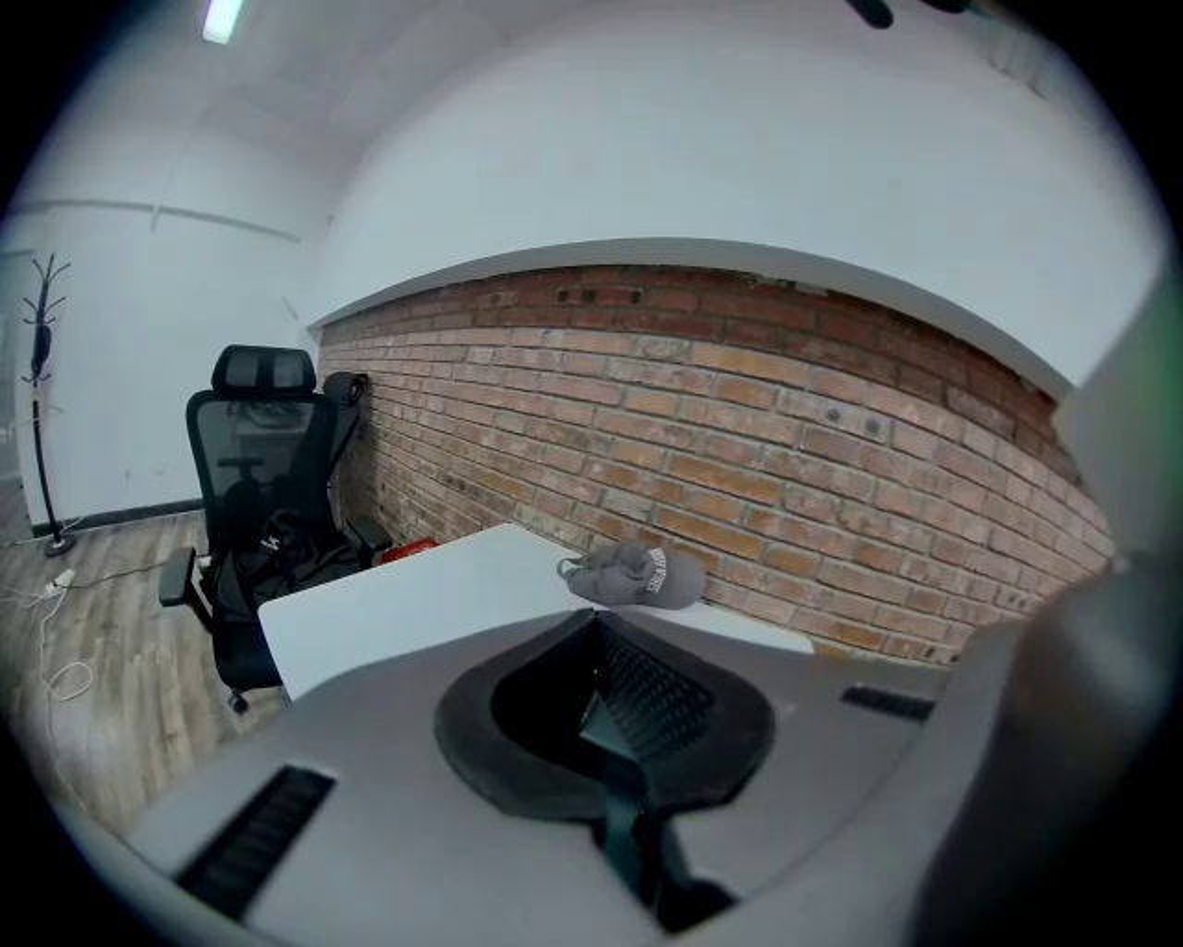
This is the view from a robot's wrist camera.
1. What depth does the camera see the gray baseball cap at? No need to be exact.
48 centimetres.
